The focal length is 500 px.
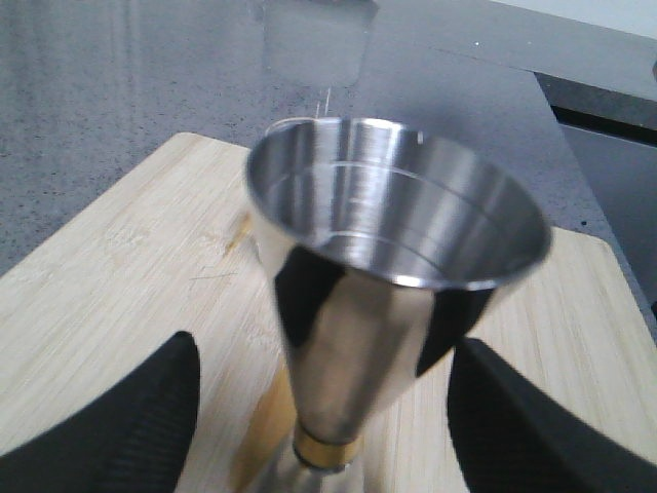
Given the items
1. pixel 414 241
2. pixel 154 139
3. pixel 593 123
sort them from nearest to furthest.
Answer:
pixel 414 241 < pixel 154 139 < pixel 593 123

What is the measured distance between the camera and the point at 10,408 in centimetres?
15.9

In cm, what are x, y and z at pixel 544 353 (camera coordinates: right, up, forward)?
(9.4, -5.6, 22.3)

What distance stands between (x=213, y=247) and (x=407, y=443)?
0.405 feet

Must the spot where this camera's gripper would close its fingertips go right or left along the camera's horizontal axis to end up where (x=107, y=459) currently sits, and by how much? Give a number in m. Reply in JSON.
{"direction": "left", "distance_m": 0.029}

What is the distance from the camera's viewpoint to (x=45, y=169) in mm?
300

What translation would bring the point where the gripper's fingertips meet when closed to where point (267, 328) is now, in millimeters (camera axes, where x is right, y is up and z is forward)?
(-25, -9, 89)

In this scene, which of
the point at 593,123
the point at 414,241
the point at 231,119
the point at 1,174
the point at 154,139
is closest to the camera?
the point at 414,241

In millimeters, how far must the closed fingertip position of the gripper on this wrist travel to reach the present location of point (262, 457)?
65

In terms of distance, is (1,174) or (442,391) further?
(1,174)

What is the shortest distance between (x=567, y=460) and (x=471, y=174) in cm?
4.7

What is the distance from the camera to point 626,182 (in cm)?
77.5

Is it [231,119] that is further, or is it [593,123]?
[593,123]

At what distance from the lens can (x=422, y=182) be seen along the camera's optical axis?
0.313 feet

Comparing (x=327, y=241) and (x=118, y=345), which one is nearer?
(x=327, y=241)

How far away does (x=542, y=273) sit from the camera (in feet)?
0.896

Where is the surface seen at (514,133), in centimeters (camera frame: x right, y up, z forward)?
(18.2, 9.1, 49.8)

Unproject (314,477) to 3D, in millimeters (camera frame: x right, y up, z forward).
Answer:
(-3, -55, 112)

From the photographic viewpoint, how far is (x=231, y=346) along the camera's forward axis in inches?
7.68

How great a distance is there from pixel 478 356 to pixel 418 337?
0.039 m

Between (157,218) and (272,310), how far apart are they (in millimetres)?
82

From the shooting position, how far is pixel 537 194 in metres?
0.394

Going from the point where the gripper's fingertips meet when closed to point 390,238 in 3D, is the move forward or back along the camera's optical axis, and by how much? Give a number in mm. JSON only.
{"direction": "back", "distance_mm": 17}

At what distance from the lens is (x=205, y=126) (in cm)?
38.4

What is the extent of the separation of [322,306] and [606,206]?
85.5 cm

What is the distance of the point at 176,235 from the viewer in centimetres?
24.3

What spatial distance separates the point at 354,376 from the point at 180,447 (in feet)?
0.138
